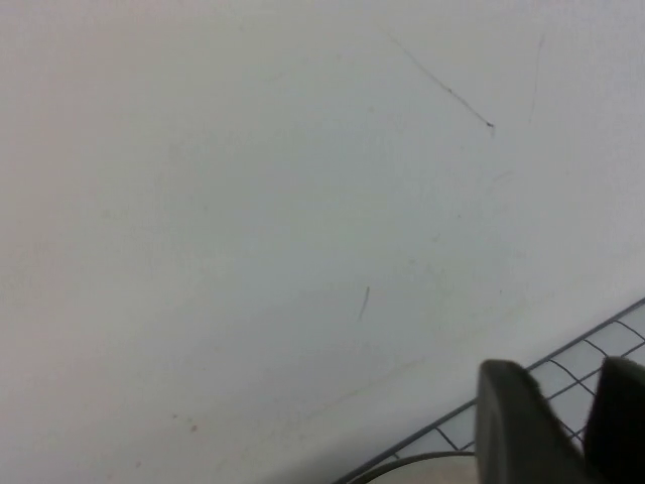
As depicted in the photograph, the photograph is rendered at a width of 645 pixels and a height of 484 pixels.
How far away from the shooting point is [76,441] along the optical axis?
35.3 cm

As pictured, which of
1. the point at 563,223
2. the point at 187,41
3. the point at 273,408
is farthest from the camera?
the point at 563,223

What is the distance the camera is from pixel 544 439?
0.266 feet

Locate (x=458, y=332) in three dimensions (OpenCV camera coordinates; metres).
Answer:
(0.118, 0.069, 0.515)

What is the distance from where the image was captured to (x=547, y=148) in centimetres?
45.9

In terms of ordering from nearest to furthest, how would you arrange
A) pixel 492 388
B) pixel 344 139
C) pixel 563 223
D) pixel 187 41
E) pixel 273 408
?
pixel 492 388 < pixel 187 41 < pixel 344 139 < pixel 273 408 < pixel 563 223

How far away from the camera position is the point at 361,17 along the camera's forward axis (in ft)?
1.067

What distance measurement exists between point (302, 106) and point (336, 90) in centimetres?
2.3

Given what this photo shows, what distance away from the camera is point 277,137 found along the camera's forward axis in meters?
0.329

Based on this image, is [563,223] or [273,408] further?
[563,223]

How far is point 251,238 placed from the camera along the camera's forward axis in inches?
13.84

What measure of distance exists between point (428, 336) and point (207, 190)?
25.1 centimetres

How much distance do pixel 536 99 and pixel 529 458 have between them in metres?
0.394

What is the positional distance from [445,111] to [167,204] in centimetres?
18.7

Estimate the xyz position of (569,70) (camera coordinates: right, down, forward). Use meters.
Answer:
(0.176, -0.126, 0.429)

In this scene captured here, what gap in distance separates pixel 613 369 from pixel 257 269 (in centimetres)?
27.4

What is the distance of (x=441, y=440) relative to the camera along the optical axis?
54.4cm

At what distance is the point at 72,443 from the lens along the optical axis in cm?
35.2

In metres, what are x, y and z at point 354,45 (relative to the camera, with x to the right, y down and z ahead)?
(0.019, -0.111, 0.330)

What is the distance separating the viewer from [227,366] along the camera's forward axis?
0.392 meters

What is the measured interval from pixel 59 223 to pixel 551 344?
1.611 ft

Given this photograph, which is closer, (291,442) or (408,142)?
(408,142)

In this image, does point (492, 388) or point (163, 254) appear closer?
point (492, 388)
